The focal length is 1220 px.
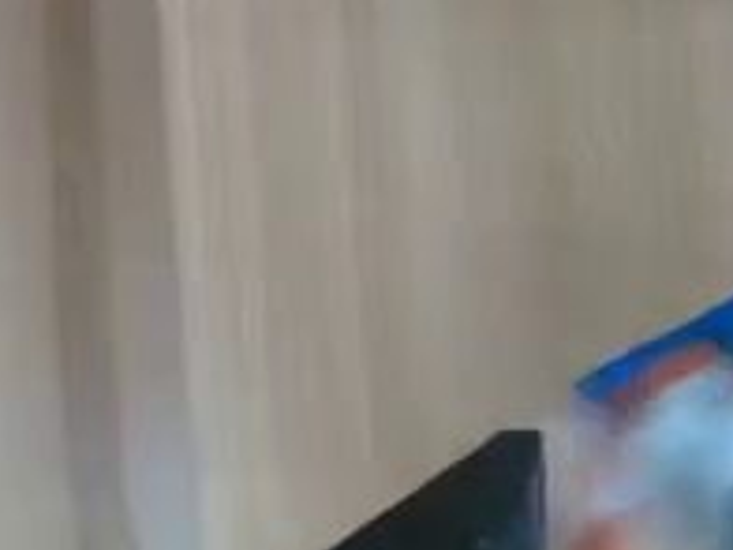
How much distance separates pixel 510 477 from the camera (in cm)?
9.3

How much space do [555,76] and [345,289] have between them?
0.203 feet

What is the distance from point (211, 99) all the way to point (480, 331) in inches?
2.85

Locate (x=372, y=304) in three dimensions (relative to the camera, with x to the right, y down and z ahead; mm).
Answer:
(2, 6, 253)

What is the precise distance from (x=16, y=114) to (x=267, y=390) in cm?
10.6

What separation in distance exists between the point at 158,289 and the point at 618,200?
0.375ft

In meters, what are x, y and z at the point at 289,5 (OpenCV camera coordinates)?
(-0.014, -0.056, 0.264)

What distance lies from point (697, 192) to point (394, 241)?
6.3cm

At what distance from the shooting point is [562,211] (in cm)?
25.0

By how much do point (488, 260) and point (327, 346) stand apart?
3.6 cm

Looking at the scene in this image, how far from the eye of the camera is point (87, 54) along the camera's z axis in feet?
1.035

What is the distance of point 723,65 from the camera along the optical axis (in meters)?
0.250

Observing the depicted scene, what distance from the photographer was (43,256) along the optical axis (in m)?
0.309

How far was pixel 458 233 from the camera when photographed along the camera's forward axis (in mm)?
253

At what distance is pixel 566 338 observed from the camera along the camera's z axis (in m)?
0.246

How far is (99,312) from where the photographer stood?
30.5 centimetres

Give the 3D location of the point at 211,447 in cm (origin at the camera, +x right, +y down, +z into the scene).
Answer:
(-2.9, 3.4, 25.3)

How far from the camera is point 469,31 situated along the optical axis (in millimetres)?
258
